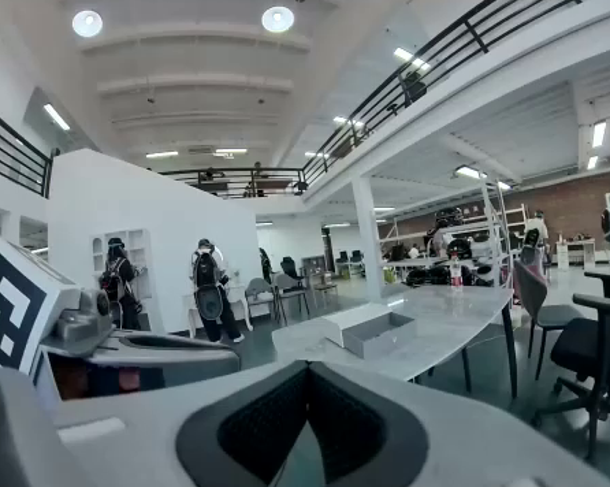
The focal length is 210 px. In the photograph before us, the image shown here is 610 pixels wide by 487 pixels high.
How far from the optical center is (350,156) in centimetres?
357.8

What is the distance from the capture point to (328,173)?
4.341 m

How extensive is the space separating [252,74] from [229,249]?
4.803 meters

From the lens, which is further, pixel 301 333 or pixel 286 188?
pixel 286 188

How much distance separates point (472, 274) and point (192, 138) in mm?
8653

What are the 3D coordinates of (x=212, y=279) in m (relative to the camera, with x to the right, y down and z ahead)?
(-1.212, 0.463, 2.556)

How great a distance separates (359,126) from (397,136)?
155.4 cm

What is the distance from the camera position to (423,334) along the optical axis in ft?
2.001

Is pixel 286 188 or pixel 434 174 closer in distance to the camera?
pixel 434 174

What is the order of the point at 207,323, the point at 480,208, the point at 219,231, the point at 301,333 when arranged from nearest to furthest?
the point at 301,333 < the point at 207,323 < the point at 219,231 < the point at 480,208

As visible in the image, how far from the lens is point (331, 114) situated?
5540 millimetres

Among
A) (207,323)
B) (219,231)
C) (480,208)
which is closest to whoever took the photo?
(207,323)

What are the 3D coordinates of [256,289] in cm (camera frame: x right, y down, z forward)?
(-83.5, 77.8, 343.0)

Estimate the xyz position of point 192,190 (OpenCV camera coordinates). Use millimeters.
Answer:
(-2004, -957, 3413)

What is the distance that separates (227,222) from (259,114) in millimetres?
4619

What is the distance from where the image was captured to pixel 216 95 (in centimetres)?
505.0

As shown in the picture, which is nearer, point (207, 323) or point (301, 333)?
point (301, 333)

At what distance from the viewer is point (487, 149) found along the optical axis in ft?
9.745

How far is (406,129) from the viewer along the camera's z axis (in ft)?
8.176

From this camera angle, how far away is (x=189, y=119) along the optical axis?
18.165ft

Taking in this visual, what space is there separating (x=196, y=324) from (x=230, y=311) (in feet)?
3.030

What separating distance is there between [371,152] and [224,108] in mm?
5096

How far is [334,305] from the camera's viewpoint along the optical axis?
4.026m
